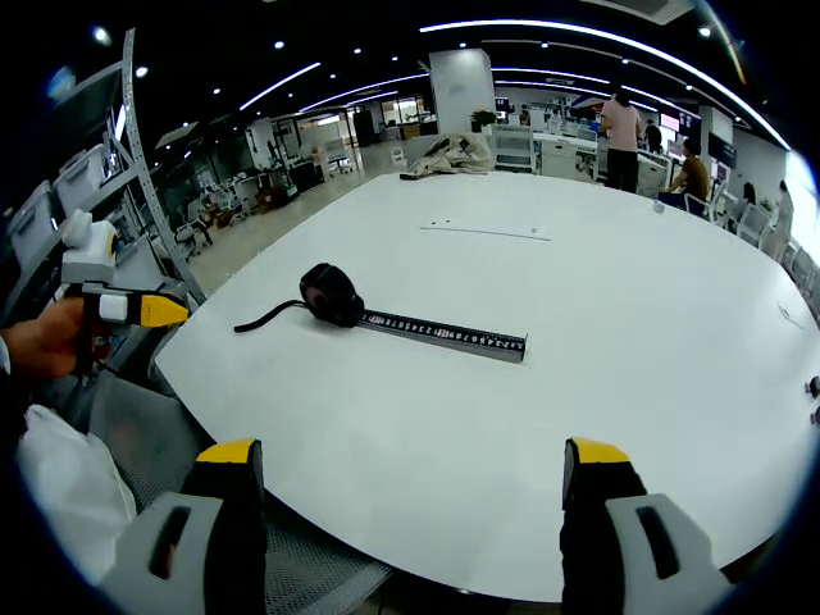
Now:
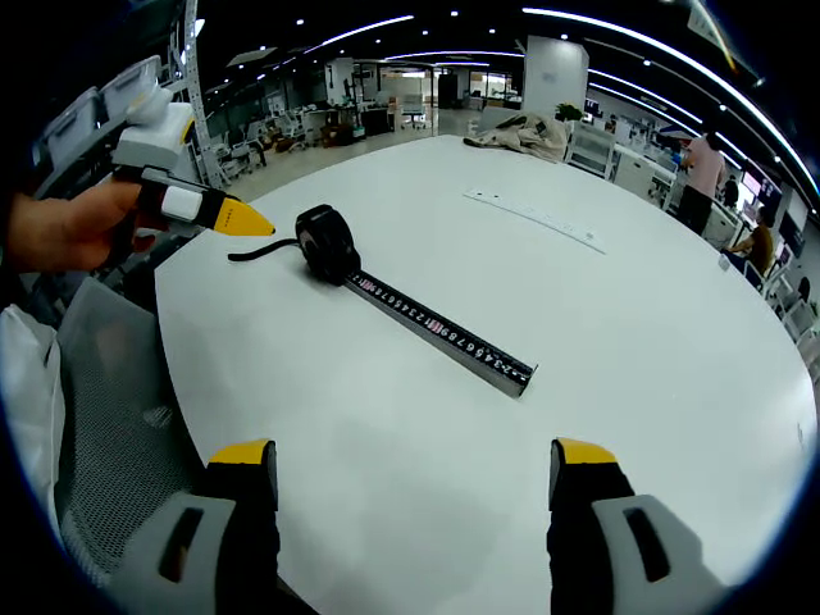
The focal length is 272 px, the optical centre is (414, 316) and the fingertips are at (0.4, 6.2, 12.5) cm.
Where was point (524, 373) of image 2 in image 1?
[519, 343]
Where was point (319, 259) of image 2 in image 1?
[330, 309]
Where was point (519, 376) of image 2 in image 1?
[516, 346]
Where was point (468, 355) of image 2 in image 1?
[474, 345]
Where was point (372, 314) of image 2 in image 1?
[388, 340]
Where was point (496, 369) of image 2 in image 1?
[498, 347]
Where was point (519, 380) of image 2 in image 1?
[518, 349]
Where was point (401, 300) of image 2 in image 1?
[409, 322]
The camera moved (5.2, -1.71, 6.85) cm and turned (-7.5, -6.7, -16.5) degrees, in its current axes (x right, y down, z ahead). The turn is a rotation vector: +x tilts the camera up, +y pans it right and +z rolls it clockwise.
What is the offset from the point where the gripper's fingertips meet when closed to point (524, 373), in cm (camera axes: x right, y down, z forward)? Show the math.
Match in image 1: (519, 343)
Lens distortion: small
Corrected for the turn = (519, 343) rotated by (7.5, 6.7, 16.5) degrees = (548, 343)
Disparity in y = 343 − 373 = -30 px
Pixels from centre = 343 − 316 = 27 px
Depth = (focal length × move down − pixels from centre × move ahead) ÷ disparity = (272 × (-1.71) − 27 × 6.85) ÷ (-30) = (-465.12 − 184.95) ÷ (-30) = -650.07 ÷ (-30) = 21.7 cm
Right of the camera ≈ 9.5 cm
Down from the camera ≈ 4.9 cm
Offset = (right, down, depth) − fingertips = (9.5, 4.9, 21.7) − (0.4, 6.2, 12.5) = (9.1, -1.3, 9.2) cm
Between the fingers? no
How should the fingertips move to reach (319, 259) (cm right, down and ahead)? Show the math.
Match in image 1: (330, 309)
Lens distortion: small
Corrected for the turn = (330, 309) rotated by (7.5, 6.7, 16.5) degrees = (373, 255)
Disparity in x = 373 − 319 = 54 px
Pixels from centre = 373 − 414 = -41 px
Depth = (focal length × move right − pixels from centre × move ahead) ÷ disparity = (272 × 5.2 − (-41) × 6.85) ÷ 54 = (1414.4 − (-280.85)) ÷ 54 = 1695.25 ÷ 54 = 31.4 cm
Right of the camera ≈ -11.6 cm
Down from the camera ≈ -7.0 cm
Offset = (right, down, depth) − fingertips = (-11.6, -7.0, 31.4) − (0.4, 6.2, 12.5) = (-12.0, -13.2, 18.9) cm
Between the fingers? no
